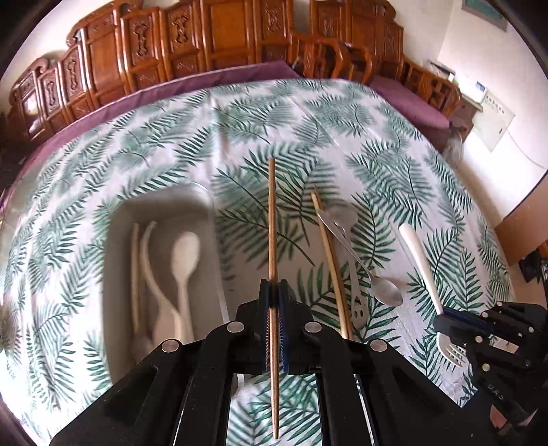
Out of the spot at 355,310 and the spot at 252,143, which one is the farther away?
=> the spot at 252,143
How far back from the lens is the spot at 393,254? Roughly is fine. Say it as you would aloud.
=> twenty-three centimetres
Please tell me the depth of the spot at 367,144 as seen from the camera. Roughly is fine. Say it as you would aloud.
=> thirty-four centimetres
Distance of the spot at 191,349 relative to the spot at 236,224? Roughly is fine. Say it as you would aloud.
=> eighteen centimetres
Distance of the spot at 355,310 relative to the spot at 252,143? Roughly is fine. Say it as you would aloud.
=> twenty-eight centimetres
